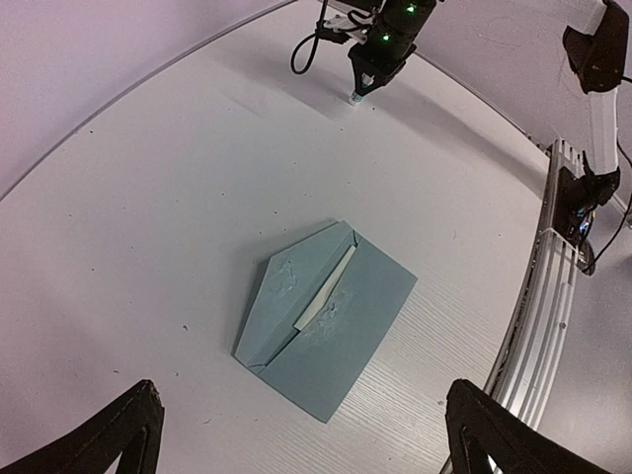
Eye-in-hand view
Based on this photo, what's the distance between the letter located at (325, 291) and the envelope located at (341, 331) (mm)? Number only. 51
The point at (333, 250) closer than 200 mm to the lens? No.
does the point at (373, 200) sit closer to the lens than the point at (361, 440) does No.
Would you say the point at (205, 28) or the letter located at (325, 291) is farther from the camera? point at (205, 28)
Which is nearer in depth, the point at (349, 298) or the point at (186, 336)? point at (186, 336)
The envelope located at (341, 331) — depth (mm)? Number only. 381
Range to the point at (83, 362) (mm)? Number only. 306
